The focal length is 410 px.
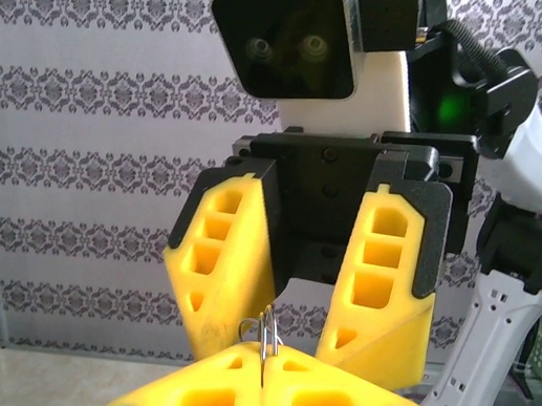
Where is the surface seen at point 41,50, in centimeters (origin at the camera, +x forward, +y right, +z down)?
(66.0, -37.2, -24.7)

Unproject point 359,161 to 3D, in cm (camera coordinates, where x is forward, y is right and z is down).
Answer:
(15.4, 3.3, -1.5)

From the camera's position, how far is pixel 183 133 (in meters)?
0.690

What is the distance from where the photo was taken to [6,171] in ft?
2.377

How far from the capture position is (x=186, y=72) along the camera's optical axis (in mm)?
660

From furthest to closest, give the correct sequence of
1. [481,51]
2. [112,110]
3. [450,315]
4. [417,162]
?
[450,315]
[112,110]
[481,51]
[417,162]

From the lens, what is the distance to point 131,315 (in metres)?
0.802

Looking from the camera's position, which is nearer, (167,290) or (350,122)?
(350,122)

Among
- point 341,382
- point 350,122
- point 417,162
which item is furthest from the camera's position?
point 350,122

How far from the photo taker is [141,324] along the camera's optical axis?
31.77 inches

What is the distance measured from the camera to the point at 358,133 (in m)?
0.170

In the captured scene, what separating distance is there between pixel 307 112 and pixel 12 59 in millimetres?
692

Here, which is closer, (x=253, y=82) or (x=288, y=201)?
(x=253, y=82)

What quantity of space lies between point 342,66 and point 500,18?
24.49 inches

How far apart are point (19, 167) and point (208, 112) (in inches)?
14.12

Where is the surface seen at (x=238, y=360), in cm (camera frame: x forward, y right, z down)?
(8.2, -0.7, 3.2)

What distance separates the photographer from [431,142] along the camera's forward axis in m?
0.158

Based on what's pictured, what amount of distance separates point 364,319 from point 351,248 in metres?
0.022

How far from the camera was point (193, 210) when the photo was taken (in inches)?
5.74

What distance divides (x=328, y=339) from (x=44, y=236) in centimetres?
79.1

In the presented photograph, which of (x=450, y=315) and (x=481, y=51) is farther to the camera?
(x=450, y=315)

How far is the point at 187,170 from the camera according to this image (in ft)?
2.325

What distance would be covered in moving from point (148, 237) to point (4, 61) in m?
0.375
